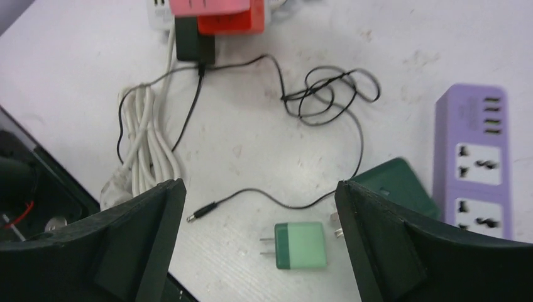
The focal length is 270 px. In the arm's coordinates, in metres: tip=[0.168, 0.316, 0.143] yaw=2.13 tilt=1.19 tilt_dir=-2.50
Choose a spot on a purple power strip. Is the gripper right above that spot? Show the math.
Purple power strip: pixel (471, 160)
Where the gripper would land: (288, 209)
Gap right in the image ≈ 0.165 m
Gap up in the image ≈ 0.035 m
Image right, in the arm's axes = (cos(yaw), sin(yaw)) = (cos(2.13), sin(2.13)) = (-0.531, 0.848)
Image up, in the arm's axes = (-sin(yaw), cos(yaw)) = (-0.848, -0.531)
Move = gap right × image right + gap up × image up = 0.165 × (-0.531, 0.848) + 0.035 × (-0.848, -0.531) = (-0.117, 0.121) m
Target = tip + move = (0.168, 0.316) + (-0.117, 0.121) = (0.051, 0.437) m
Length of the move = √((-0.117)² + 0.121²) = 0.168 m
Lined up (within 0.02 m)? 0.168 ≥ 0.02, so no
